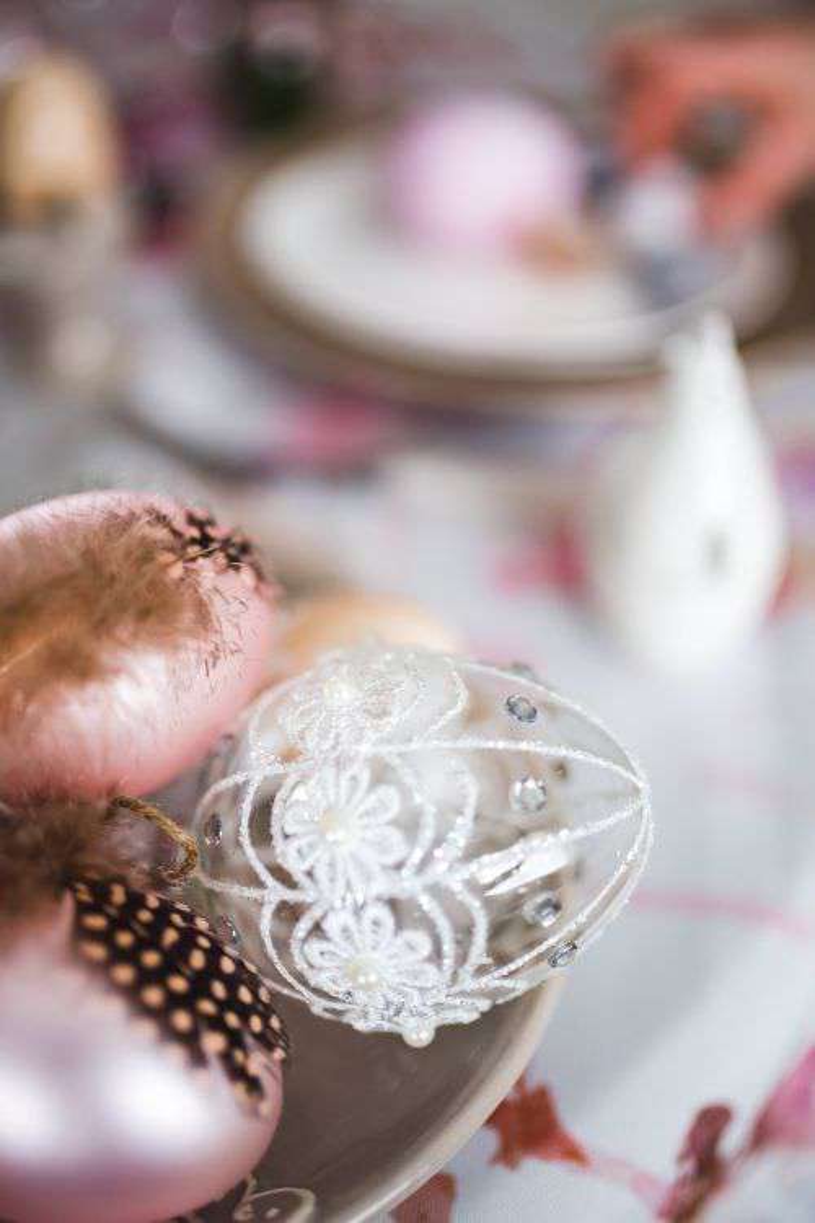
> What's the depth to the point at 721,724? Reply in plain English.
The point at 721,724 sits about 0.442 meters away.
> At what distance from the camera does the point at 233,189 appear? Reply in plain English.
Close to 0.637 meters.
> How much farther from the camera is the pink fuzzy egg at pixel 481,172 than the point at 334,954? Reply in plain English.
by 0.275 meters
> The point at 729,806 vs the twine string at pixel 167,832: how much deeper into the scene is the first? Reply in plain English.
by 0.095 meters
